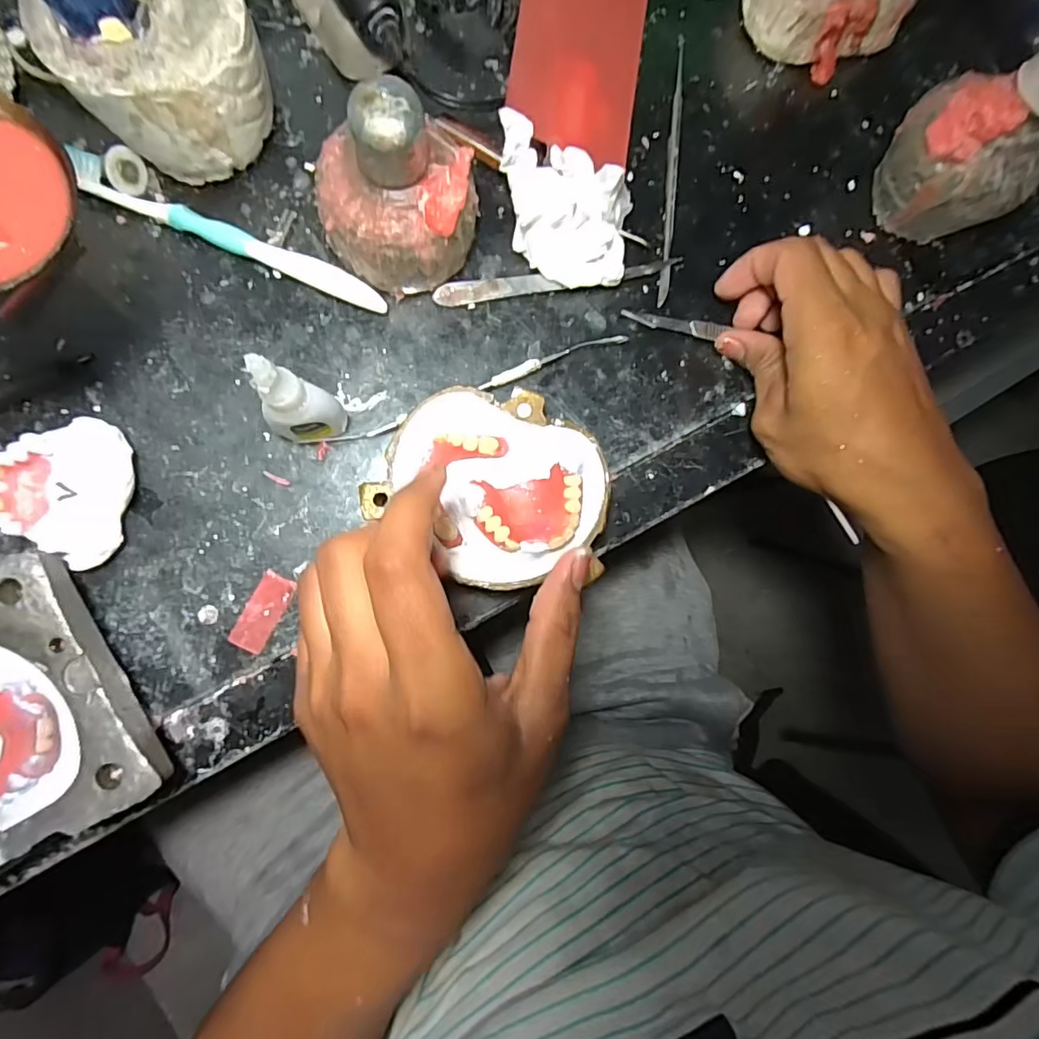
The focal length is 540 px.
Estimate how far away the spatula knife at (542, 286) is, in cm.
29.9
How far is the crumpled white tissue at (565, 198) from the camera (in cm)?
27.9
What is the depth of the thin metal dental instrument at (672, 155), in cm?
31.1
